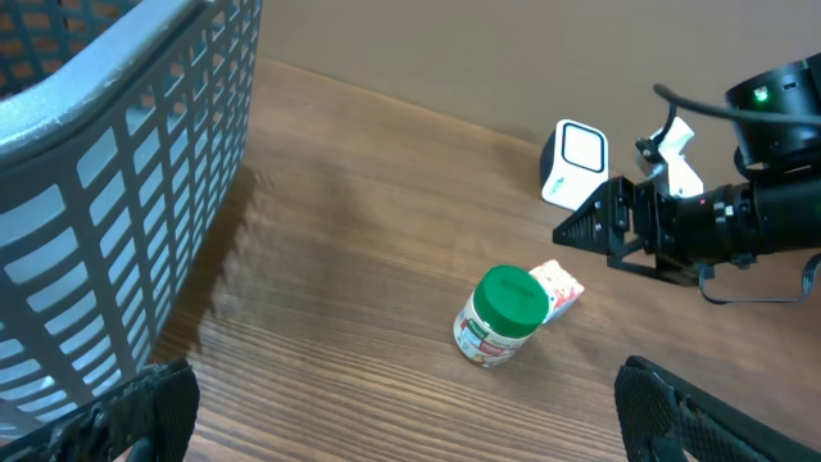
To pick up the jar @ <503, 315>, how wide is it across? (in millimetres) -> 63 mm
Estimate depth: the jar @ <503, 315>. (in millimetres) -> 360 mm
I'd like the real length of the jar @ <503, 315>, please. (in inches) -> 3.9 in
